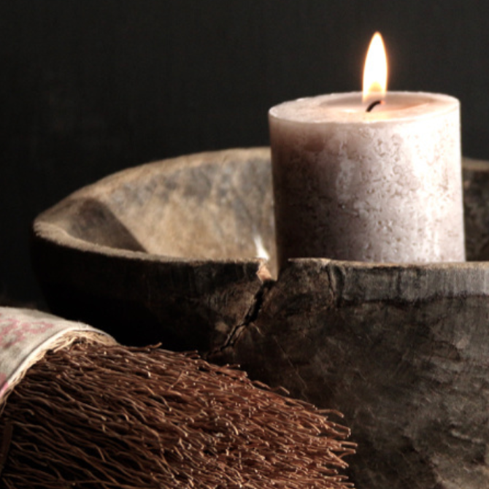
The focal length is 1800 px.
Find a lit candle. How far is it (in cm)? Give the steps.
Location: (369, 174)
Endpoints: (271, 143), (461, 205)
Size in pixels = √((461 − 271)² + (205 − 143)²) = 200 px
Actual size ≈ 7.3 cm
Distance = focal length × actual size / size in pixels = 1800 × 7.3 / 200 = 65.7 cm
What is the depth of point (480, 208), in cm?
78.3
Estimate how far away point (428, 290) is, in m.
0.57
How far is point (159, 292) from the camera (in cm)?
60.1
